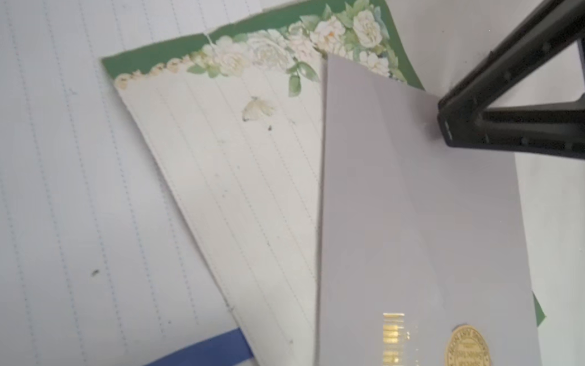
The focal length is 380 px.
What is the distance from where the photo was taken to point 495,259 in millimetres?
162

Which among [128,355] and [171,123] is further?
[171,123]

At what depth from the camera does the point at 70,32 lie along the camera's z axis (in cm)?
12.8

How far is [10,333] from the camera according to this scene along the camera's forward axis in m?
0.102

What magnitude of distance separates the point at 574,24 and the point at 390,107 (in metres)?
0.072

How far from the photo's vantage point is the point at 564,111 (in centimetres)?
13.2

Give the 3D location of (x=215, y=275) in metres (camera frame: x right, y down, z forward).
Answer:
(-0.023, 0.027, 0.120)

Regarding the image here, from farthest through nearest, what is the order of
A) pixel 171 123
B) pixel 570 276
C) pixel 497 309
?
pixel 570 276
pixel 497 309
pixel 171 123

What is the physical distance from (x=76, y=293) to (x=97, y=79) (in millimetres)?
60

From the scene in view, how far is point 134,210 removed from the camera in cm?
11.9

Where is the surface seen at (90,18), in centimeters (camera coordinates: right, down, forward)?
(-6.3, -4.8, 13.1)

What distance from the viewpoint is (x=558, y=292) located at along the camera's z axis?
0.560ft

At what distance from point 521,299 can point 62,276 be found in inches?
6.98

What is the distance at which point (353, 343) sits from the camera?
128 mm

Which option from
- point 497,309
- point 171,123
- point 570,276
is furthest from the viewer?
point 570,276

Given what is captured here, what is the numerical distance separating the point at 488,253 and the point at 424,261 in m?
0.038

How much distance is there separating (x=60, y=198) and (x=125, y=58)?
1.83 inches

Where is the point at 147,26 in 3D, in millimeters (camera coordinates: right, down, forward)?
(-48, -49, 137)

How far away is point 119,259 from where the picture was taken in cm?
11.4

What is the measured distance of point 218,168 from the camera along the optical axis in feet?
0.428

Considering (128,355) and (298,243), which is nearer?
(128,355)

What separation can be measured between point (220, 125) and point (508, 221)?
13.9cm

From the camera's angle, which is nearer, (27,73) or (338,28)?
(27,73)
